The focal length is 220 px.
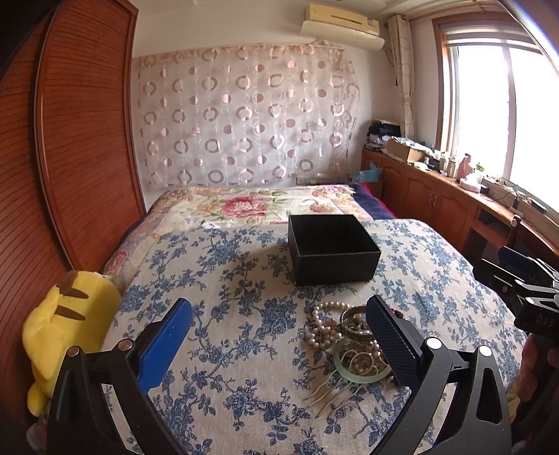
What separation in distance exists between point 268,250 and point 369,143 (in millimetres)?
2215

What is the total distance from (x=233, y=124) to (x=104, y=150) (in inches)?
53.60

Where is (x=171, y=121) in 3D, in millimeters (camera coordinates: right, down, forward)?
(-1059, -1136, 1689)

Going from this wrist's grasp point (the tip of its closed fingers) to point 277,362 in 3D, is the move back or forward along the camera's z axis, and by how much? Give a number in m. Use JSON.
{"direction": "forward", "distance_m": 0.081}

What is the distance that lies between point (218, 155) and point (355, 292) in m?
2.02

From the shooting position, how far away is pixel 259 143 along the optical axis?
198.3 centimetres

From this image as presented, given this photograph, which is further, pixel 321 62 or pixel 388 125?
pixel 388 125

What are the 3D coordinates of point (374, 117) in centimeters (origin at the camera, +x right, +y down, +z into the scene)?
(106.2, -134.9, 195.4)

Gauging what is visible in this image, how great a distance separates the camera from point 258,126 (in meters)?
1.89

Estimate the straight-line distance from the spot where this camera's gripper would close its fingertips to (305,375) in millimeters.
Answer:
134

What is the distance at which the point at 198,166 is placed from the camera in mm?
1986

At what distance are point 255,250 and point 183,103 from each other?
200.3 centimetres

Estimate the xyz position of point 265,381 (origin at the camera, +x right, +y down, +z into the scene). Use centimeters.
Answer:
(-1.5, 15.1, 19.0)

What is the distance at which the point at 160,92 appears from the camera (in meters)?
1.50

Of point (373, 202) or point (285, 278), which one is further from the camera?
point (373, 202)

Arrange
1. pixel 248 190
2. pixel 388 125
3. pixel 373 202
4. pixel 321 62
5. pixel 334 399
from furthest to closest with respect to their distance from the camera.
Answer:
pixel 388 125 → pixel 321 62 → pixel 248 190 → pixel 373 202 → pixel 334 399

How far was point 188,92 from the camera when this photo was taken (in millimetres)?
1577

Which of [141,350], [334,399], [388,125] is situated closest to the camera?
[141,350]

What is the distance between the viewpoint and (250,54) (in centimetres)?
147.6

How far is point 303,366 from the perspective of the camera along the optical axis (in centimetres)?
20.6

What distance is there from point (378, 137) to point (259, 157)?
4.192 feet

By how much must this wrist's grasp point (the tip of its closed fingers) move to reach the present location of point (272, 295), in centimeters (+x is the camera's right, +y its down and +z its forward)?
(-1.0, 4.8, 17.2)

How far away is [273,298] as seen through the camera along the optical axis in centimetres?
29.6

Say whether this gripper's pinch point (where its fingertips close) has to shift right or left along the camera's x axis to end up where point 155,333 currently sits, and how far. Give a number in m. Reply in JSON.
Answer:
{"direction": "left", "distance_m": 0.051}

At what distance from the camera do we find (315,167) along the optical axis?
2.16 metres

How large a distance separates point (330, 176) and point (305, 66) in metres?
1.22

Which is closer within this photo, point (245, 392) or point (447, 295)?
point (245, 392)
